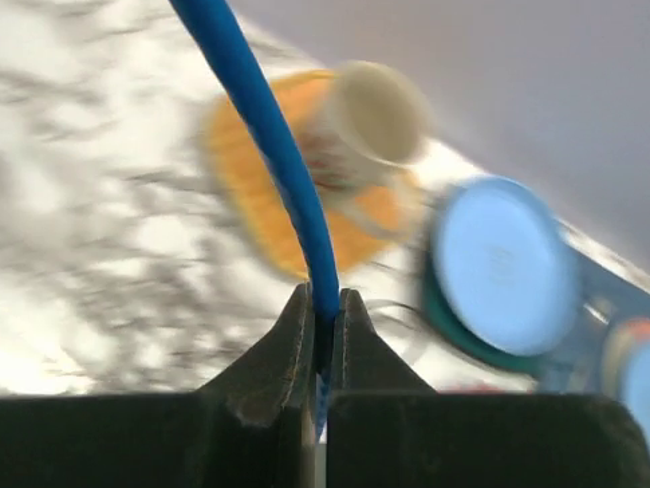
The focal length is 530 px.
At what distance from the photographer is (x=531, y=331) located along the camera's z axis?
22.67 inches

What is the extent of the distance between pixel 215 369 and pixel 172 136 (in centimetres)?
21.2

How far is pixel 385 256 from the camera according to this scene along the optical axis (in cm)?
55.2

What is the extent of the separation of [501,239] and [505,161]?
0.098 metres

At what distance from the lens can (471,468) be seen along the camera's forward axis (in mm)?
31

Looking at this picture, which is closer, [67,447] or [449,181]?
[67,447]

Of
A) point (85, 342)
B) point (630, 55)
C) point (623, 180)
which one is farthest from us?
point (623, 180)

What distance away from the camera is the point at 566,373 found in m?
0.616

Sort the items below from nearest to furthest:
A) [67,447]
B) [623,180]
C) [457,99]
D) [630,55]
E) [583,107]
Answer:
1. [67,447]
2. [630,55]
3. [583,107]
4. [457,99]
5. [623,180]

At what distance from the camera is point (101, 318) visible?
1.366 feet

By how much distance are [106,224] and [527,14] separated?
402 millimetres

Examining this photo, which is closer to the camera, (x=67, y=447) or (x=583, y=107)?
(x=67, y=447)

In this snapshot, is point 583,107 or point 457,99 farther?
point 457,99

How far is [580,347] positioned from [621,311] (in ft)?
0.365

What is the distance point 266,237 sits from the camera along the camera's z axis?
1.563ft

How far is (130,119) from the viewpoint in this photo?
1.551ft

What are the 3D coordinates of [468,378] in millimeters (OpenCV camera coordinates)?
(154, 145, 556)

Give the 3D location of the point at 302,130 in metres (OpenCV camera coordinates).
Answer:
(-0.018, -0.093, 0.430)

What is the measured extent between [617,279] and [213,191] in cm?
57.2

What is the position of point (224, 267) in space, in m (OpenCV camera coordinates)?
(-0.088, 0.021, 0.472)

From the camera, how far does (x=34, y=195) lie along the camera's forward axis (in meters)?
0.421

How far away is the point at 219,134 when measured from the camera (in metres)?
0.484

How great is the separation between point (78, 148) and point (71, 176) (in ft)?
0.085
